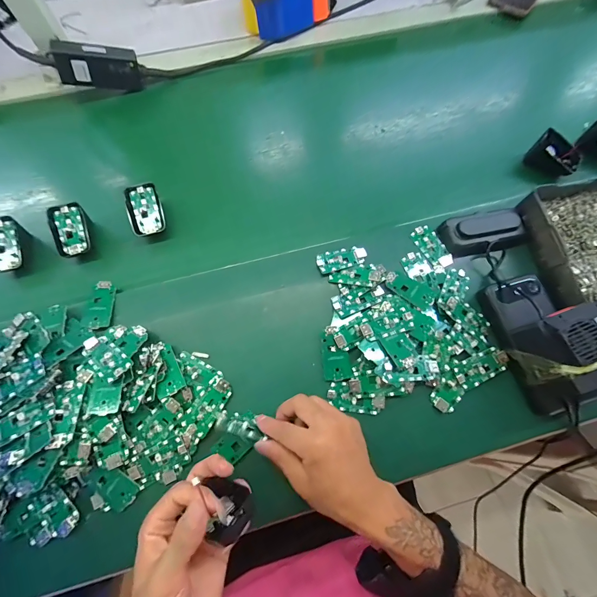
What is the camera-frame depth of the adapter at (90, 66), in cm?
49.6
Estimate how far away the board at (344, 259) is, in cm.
41.1
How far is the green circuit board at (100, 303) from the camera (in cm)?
38.9
